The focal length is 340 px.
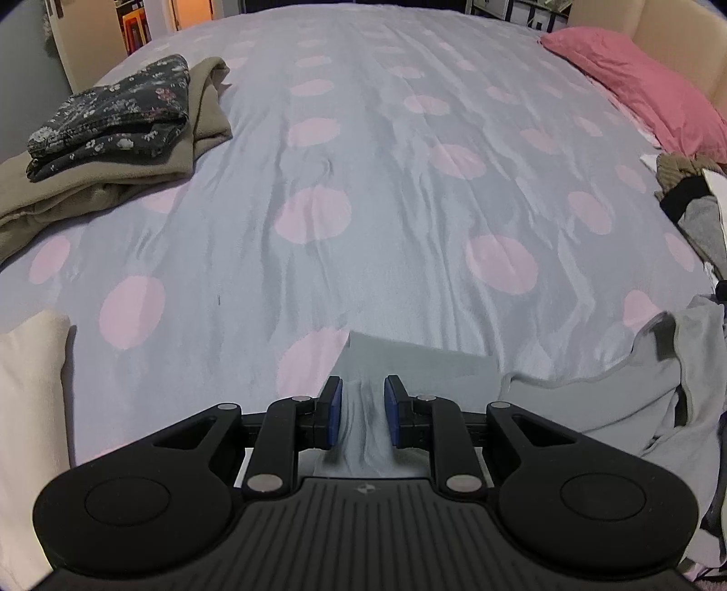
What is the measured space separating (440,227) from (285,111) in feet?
0.927

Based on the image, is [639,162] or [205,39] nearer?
[639,162]

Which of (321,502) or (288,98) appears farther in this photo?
(288,98)

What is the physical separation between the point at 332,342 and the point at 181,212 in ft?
0.677

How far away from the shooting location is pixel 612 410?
192 mm

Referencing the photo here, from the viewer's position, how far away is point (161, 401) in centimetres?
20.0

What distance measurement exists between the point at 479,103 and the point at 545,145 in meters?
0.131

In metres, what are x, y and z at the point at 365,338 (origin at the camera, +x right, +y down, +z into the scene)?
(-0.001, 0.024, 0.231)

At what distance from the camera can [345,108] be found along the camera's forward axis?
1.330ft

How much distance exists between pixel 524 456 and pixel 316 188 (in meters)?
0.297

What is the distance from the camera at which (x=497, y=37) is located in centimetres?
77.5

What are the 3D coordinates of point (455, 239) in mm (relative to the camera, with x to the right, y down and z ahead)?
(77, -56, 285)

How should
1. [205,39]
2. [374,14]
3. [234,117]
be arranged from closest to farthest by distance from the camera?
[234,117] → [205,39] → [374,14]

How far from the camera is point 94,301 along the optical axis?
236mm

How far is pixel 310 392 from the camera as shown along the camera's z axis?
0.213m

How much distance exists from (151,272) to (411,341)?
228 mm

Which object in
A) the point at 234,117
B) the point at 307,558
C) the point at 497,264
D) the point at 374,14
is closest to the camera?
the point at 307,558

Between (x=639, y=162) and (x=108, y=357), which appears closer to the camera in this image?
(x=108, y=357)

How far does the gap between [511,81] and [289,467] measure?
2.462 ft

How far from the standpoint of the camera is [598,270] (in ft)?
0.929

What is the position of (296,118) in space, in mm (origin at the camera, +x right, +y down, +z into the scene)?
(-92, -240, 387)

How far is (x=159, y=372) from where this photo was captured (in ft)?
0.693

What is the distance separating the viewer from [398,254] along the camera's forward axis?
0.892 ft
